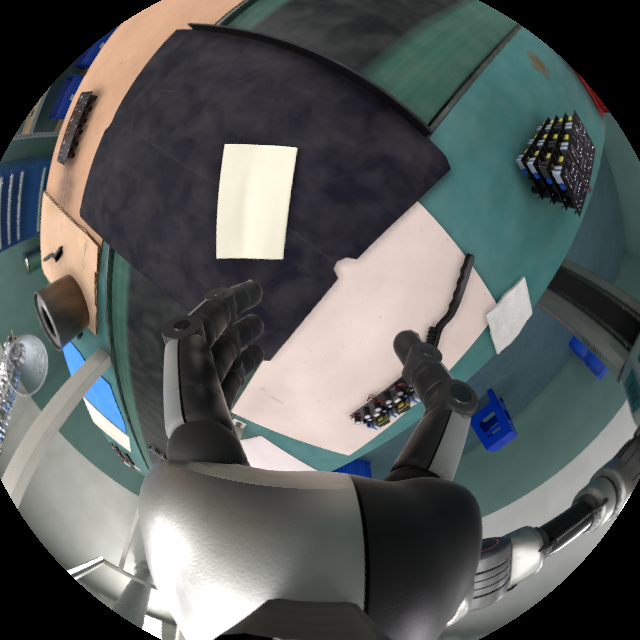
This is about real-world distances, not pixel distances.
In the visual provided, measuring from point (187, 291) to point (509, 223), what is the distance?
0.46 m

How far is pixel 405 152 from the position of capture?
0.17 metres

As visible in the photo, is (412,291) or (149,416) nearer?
(412,291)

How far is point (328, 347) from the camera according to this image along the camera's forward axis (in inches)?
11.61

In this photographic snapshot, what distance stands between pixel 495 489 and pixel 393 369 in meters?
2.96

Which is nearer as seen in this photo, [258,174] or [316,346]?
[258,174]

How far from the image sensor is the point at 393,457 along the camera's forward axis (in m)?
1.96

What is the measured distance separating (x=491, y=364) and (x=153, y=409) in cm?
199.5

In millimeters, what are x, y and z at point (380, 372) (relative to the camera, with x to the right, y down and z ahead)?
(93, 81, 315)

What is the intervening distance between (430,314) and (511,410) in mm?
2694

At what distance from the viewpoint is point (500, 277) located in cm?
23.3

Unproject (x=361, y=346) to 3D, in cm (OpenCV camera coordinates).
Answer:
(5.7, 3.7, 29.2)

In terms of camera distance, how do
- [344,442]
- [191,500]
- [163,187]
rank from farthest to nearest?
[344,442] → [163,187] → [191,500]

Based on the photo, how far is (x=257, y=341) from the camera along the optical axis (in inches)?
11.41

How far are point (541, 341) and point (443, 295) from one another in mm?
2014

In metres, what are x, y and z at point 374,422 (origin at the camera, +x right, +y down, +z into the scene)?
(0.104, 0.196, 0.371)

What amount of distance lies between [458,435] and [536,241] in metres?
0.36

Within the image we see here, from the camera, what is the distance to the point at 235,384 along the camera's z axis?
0.11 metres

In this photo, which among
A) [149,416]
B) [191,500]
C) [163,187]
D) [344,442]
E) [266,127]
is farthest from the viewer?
[149,416]

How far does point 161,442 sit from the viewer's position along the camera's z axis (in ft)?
1.93

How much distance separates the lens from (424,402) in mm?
92

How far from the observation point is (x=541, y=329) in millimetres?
1105

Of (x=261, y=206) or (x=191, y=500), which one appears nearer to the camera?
(x=191, y=500)
